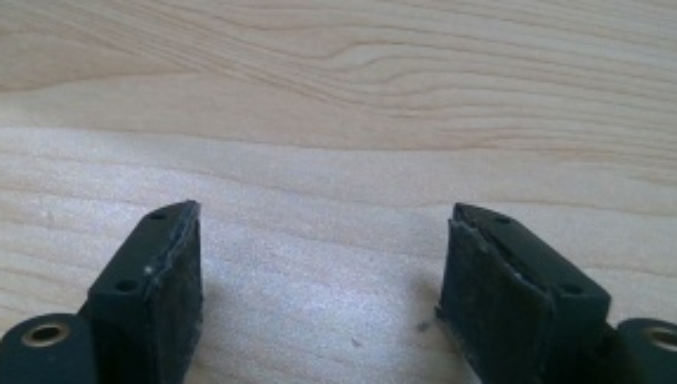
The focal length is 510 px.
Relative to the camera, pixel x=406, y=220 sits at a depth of 12.1 cm.
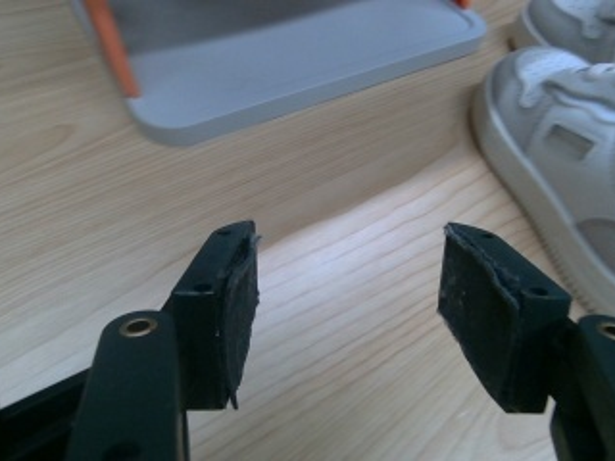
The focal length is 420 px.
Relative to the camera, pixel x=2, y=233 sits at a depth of 17.2 cm.
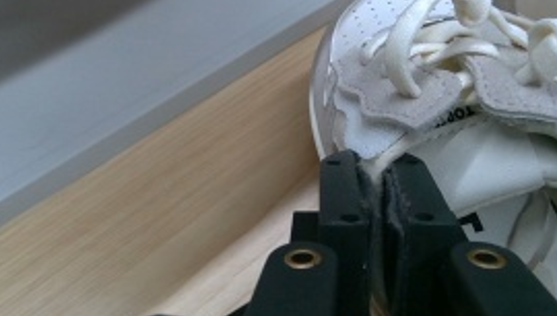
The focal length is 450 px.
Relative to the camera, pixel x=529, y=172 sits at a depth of 8.5 cm.
